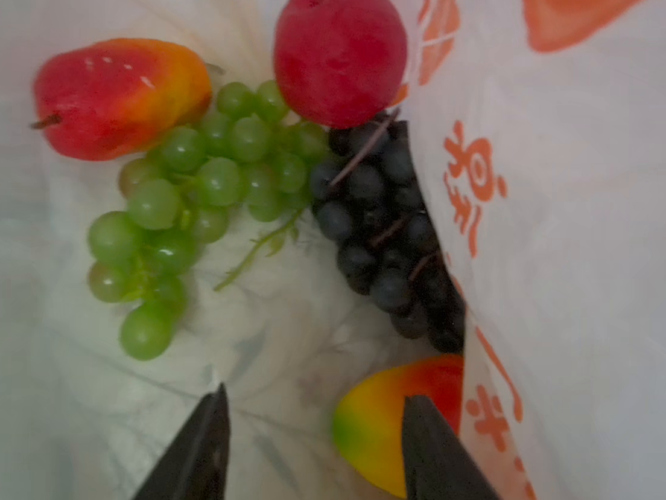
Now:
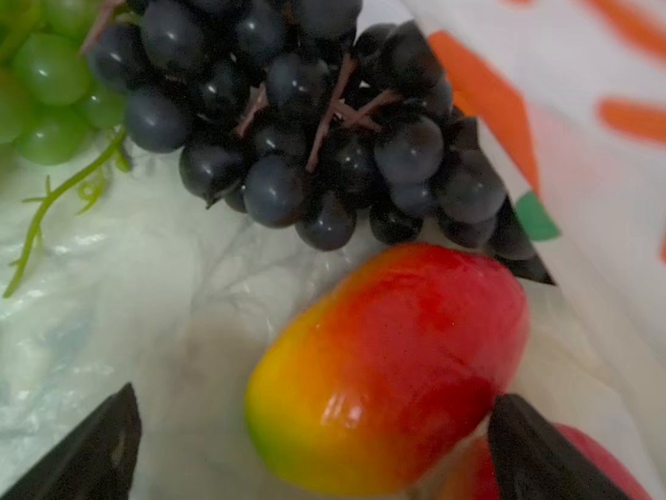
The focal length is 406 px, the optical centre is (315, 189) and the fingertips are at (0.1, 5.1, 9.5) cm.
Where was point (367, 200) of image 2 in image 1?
[436, 316]
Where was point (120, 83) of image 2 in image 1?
[321, 193]
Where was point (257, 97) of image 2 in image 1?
[390, 228]
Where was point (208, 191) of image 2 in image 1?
[351, 274]
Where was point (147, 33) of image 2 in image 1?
[355, 178]
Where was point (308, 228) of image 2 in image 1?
[399, 320]
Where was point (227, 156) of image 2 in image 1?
[369, 257]
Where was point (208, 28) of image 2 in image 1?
[386, 186]
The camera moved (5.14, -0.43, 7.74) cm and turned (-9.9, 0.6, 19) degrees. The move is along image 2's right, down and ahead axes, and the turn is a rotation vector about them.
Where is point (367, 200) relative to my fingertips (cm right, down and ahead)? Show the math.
Match in image 1: (436, 316)
Lens distortion: small
Without the rotation = (436, 316) rotated by (9.9, -0.6, -19) degrees = (450, 200)
Disparity in x = 450 - 367 = 83 px
Pixels from centre = 450 - 315 = 135 px
Depth = (focal length * move right - pixels from centre * move ahead) / disparity = (406 * 5.14 - 135 * 7.74) / 83 = (2086.84 - 1044.9) / 83 = 1041.94 / 83 = 12.6 cm
Right of the camera = (x - centre x) * depth / focal length = (367 - 315) * 12.6 / 406 = 1.6 cm
Down from the camera = (y - centre y) * depth / focal length = (200 - 189) * 12.6 / 406 = 0.3 cm
Offset = (right, down, depth) - fingertips = (1.6, 0.3, 12.6) - (0.1, 5.1, 9.5) = (1.5, -4.8, 3.1) cm
Between the fingers? no
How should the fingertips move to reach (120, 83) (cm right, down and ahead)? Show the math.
Match in image 1: (321, 193)
Lens distortion: small
Without the rotation = (321, 193) rotated by (9.9, -0.6, -19) degrees = (306, 122)
Disparity in x = 306 - 120 = 186 px
Pixels from centre = 306 - 315 = -9 px
Depth = (focal length * move right - pixels from centre * move ahead) / disparity = (406 * 5.14 - (-9) * 7.74) / 186 = (2086.84 - (-69.66)) / 186 = 2156.5 / 186 = 11.6 cm
Right of the camera ~ -5.6 cm
Down from the camera ~ -2.8 cm
Offset = (right, down, depth) - fingertips = (-5.6, -2.8, 11.6) - (0.1, 5.1, 9.5) = (-5.7, -7.9, 2.1) cm
Between the fingers? no
